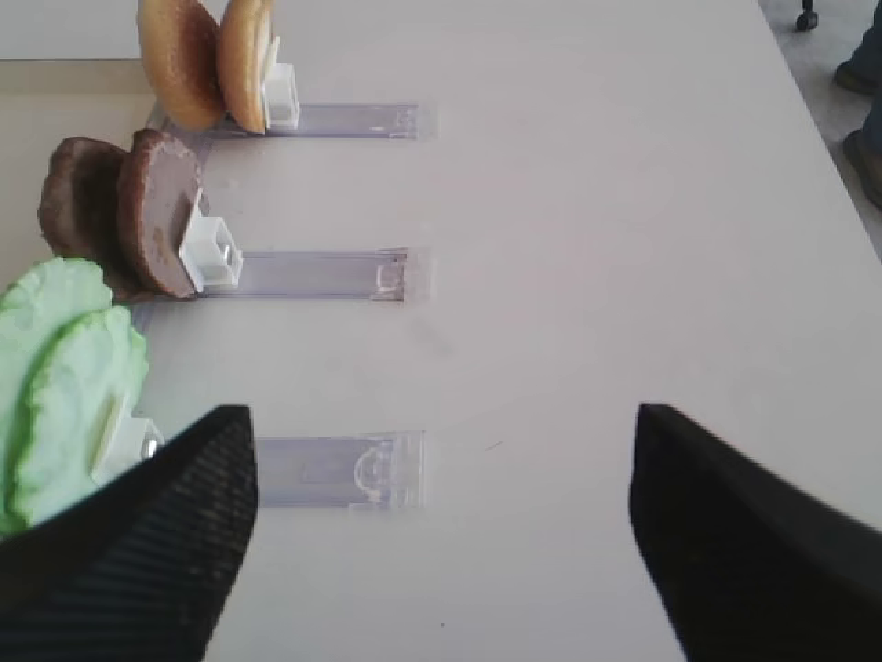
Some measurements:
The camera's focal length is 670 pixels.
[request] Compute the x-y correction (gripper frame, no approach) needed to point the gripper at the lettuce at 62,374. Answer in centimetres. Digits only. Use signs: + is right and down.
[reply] (-12.4, 3.3)
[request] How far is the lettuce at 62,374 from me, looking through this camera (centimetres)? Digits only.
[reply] 22.3
